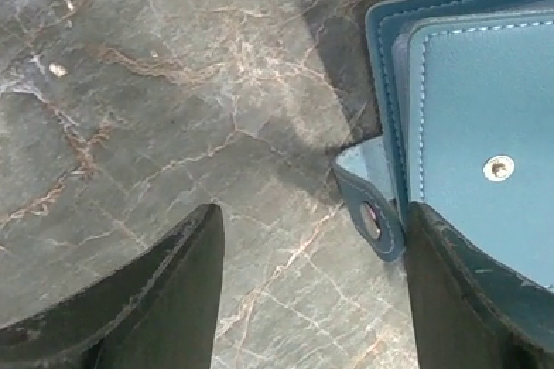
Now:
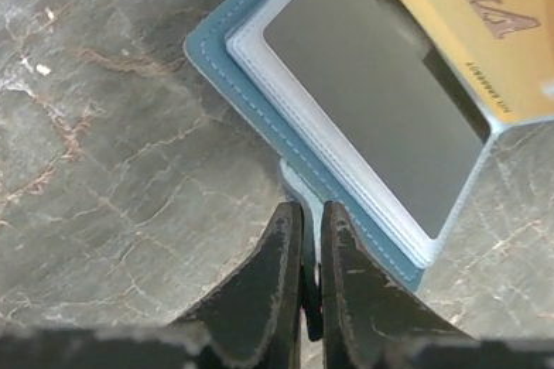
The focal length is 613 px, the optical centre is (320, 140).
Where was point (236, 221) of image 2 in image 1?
[263, 248]
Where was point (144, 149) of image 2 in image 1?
[168, 166]
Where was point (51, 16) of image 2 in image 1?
[71, 7]
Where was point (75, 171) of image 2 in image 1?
[87, 190]
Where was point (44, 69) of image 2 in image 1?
[58, 70]
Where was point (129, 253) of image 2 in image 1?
hidden
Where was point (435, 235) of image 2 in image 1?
hidden
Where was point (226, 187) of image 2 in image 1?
[256, 211]
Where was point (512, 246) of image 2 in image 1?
hidden
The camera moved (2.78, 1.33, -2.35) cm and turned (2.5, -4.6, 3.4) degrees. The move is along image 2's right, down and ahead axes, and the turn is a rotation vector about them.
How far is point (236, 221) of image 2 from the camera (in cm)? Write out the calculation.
Same point in image 1: (263, 248)
Lens distortion: small
Corrected for the turn = (263, 248) rotated by (-2.5, 4.6, -3.4) degrees = (319, 277)
Shift in x = 319 - 236 = 83 px
Pixels from centre = 319 - 320 = -1 px
Depth = (focal length * move right - pixels from centre * move ahead) / shift = (613 * 2.78 - (-1) * (-2.35)) / 83 = (1704.14 - 2.35) / 83 = 1701.79 / 83 = 20.5 cm
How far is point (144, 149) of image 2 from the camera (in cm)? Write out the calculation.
Same point in image 1: (168, 166)
Lens distortion: small
Corrected for the turn = (168, 166) rotated by (-2.5, 4.6, -3.4) degrees = (221, 200)
Shift in x = 221 - 144 = 77 px
Pixels from centre = 221 - 320 = -99 px
Depth = (focal length * move right - pixels from centre * move ahead) / shift = (613 * 2.78 - (-99) * (-2.35)) / 77 = (1704.14 - 232.65) / 77 = 1471.49 / 77 = 19.1 cm
